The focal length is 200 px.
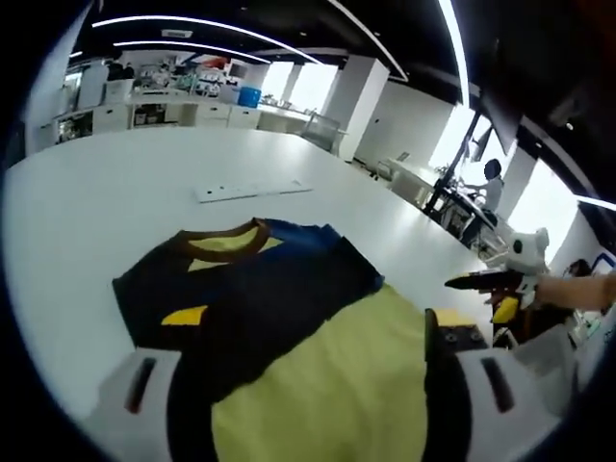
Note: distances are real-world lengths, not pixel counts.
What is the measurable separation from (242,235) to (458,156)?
100.1cm

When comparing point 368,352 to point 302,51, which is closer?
point 368,352

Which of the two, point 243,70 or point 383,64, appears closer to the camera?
point 383,64

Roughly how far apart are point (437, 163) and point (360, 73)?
2.722m

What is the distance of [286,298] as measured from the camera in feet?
0.705

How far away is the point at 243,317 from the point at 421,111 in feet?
17.959

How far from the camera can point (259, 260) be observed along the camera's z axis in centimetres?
24.9

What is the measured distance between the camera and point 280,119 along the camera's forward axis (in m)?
2.676

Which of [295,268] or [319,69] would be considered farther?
[319,69]

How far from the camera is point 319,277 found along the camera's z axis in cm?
26.0

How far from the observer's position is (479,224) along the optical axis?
1723mm

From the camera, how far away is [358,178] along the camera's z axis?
2.561 feet

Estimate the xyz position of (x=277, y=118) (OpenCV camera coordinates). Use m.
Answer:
(-0.572, -1.549, 2.628)

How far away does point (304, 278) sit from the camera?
251mm

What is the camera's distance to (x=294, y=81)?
5303 mm

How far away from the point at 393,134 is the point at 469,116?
2.105 metres

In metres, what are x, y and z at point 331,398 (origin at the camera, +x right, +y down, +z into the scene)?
(0.013, 0.156, 0.133)
